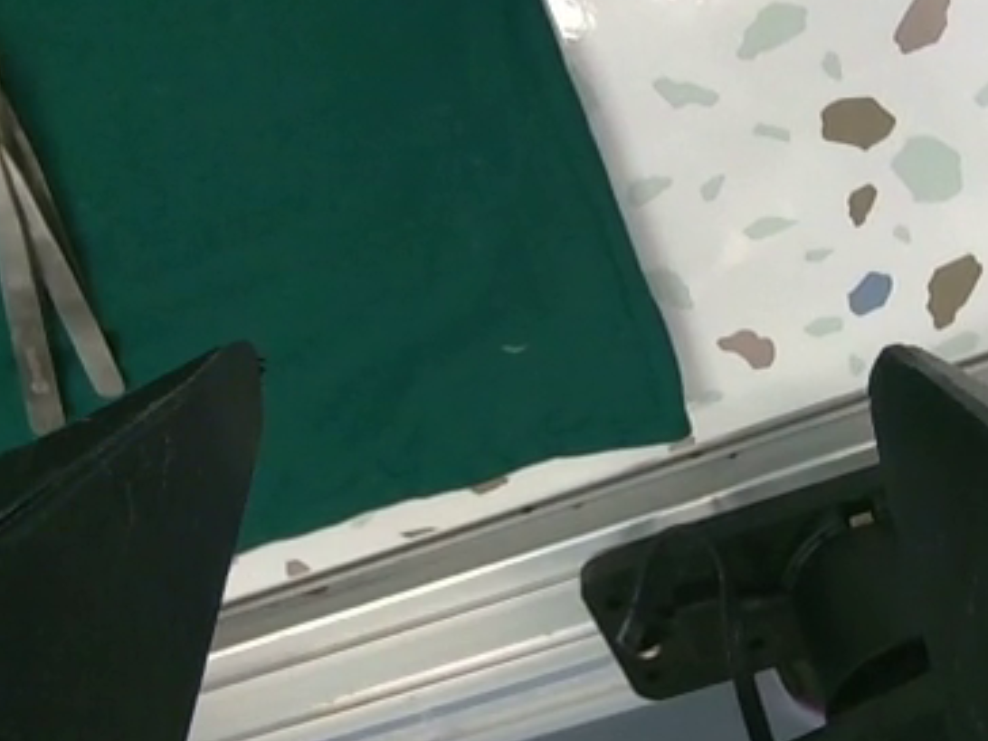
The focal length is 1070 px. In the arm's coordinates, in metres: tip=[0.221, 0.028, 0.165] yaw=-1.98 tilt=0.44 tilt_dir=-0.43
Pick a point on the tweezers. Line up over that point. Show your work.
Tweezers: pixel (25, 226)
Where the gripper would land: (564, 70)
Offset right in the picture ≈ -0.153 m
Offset up in the picture ≈ -0.044 m
Picture right, in the arm's axes = (cos(yaw), sin(yaw)) = (cos(-1.98), sin(-1.98)) = (-0.398, -0.917)
Picture up, in the arm's axes = (-sin(yaw), cos(yaw)) = (0.917, -0.398)
Move = offset right × picture right + offset up × picture up = -0.153 × (-0.398, -0.917) + (-0.044) × (0.917, -0.398) = (0.021, 0.158) m
Goal = tip + move = (0.221, 0.028) + (0.021, 0.158) = (0.242, 0.186) m
Distance to move = √(0.021² + 0.158²) = 0.159 m
Lined up to begin with (within 0.02 m)? 0.159 ≥ 0.02, so no
